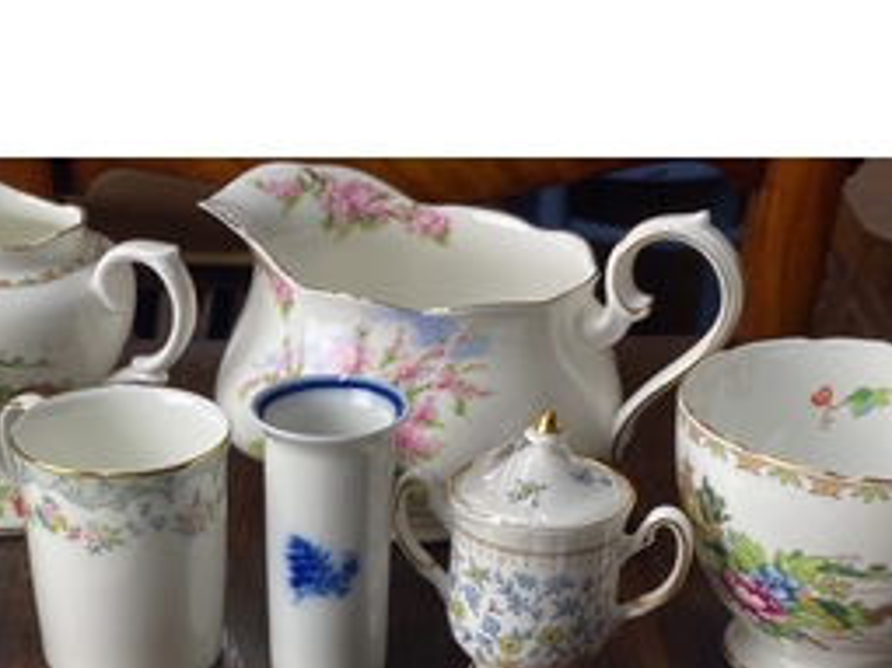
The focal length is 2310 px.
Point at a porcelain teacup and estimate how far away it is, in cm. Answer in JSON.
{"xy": [124, 529], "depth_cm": 60.5}
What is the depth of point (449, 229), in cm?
72.3
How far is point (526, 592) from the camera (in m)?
0.603
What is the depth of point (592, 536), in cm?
59.6
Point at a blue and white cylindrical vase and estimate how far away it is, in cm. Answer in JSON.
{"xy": [330, 529], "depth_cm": 60.5}
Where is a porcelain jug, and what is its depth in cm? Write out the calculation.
Location: (446, 313)
Endpoints: (257, 278), (725, 340)
Apparent span = √((725 - 257)² + (340 - 278)²) = 472 px
Real span ≈ 13.7 cm
Depth = focal length × real span / apparent span = 2310 × 13.7 / 472 = 67.0 cm
